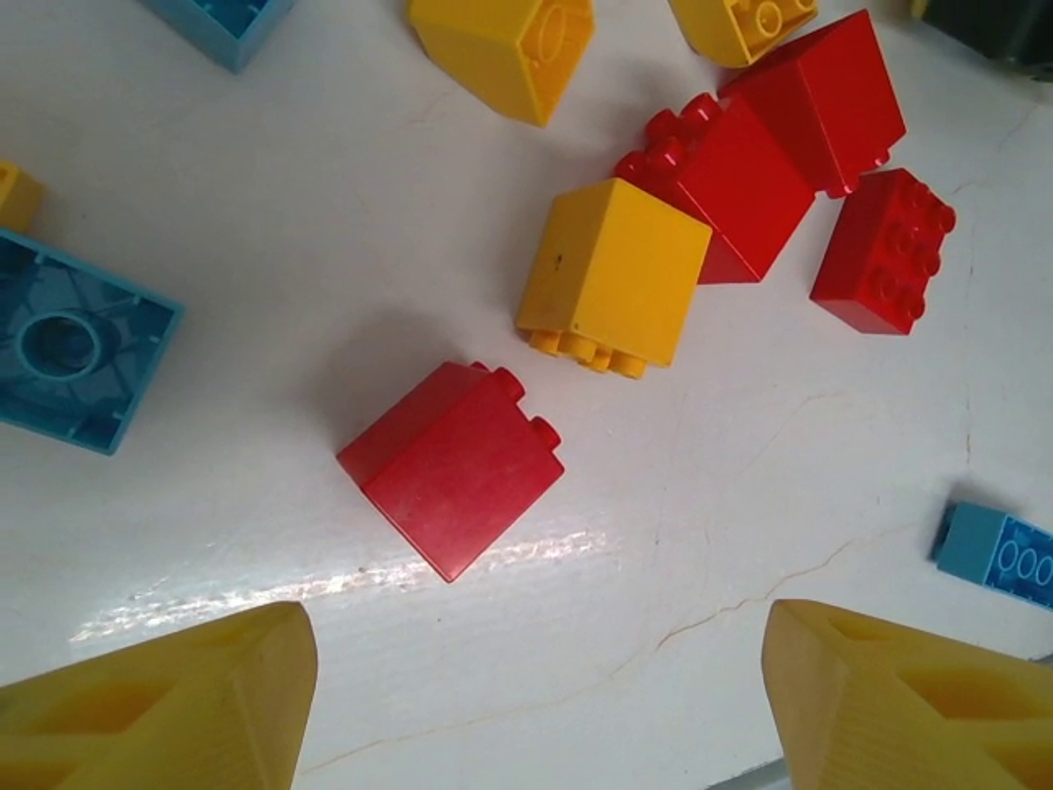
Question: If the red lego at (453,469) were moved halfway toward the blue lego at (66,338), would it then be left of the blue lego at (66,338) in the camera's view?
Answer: no

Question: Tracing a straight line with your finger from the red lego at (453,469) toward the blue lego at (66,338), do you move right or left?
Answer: left

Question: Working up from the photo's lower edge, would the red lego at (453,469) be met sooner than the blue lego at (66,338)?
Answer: yes

